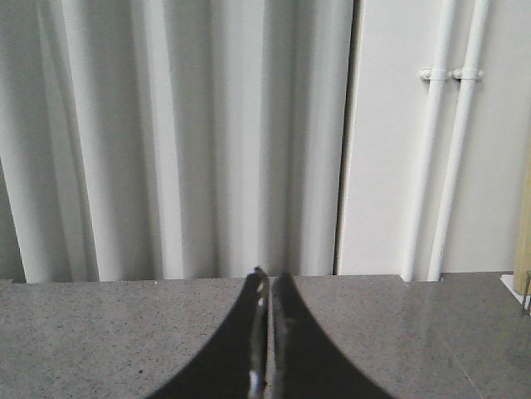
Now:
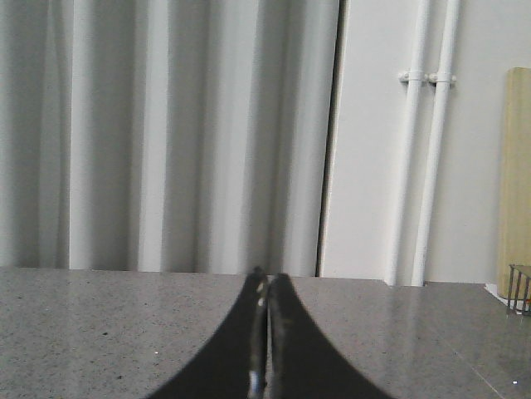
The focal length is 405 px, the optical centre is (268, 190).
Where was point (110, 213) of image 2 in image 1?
[131, 225]
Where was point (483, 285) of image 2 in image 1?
[500, 276]
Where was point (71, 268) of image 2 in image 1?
[100, 280]
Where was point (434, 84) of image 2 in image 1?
[458, 80]
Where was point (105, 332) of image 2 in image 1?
[141, 368]
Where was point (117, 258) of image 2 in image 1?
[143, 265]
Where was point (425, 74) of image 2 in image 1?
[448, 72]
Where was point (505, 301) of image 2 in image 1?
[520, 297]
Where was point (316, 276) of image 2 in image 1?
[333, 274]
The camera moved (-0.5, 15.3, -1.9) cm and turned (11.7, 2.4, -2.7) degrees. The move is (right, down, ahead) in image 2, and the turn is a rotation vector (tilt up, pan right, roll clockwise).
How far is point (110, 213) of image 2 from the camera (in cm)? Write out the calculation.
In image 1: (131, 225)
Lens distortion: small
With the camera's turn undone = (131, 225) rotated by (-11.7, -2.4, 2.7) degrees = (102, 305)
Shift in y = 305 - 213 = 92 px
Pixels from centre = 305 - 190 = 115 px
Depth = (focal length · move down - pixels from centre · move ahead) / shift = (405 · 15.3 - 115 · (-1.9)) / 92 = (6196.5 - (-218.5)) / 92 = 6415 / 92 = 69.7 cm
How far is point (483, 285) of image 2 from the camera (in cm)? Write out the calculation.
In image 1: (500, 276)
Lens distortion: small
With the camera's turn undone = (500, 276) rotated by (-11.7, -2.4, 2.7) degrees = (487, 376)
Shift in y = 376 - 285 = 91 px
Pixels from centre = 376 - 190 = 186 px
Depth = (focal length · move down - pixels from centre · move ahead) / shift = (405 · 15.3 - 186 · (-1.9)) / 91 = (6196.5 - (-353.4)) / 91 = 6549.9 / 91 = 72.0 cm
